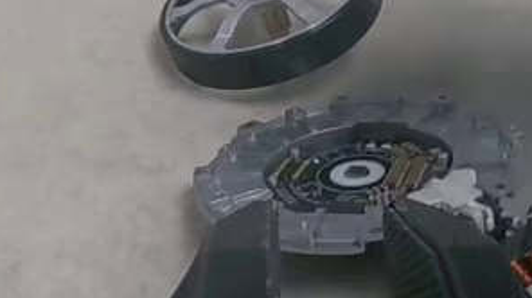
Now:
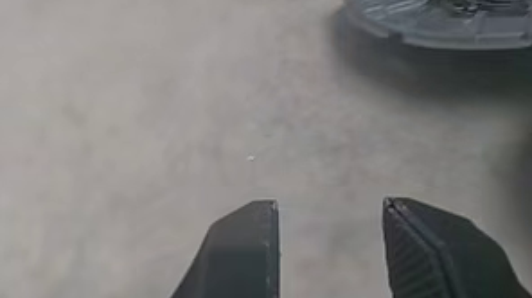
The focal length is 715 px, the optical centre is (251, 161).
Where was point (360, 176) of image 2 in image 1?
out of view
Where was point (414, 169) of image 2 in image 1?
out of view
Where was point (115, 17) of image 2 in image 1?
out of view
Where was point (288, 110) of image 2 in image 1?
out of view
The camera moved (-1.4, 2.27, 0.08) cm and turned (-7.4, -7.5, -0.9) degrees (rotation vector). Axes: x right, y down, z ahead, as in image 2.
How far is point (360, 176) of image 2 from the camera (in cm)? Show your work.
Same point in image 1: out of view, so can't triangulate
Depth ≈ 15.0 cm
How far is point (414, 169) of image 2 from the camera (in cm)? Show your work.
Same point in image 1: out of view, so can't triangulate
Depth ≈ 15.1 cm
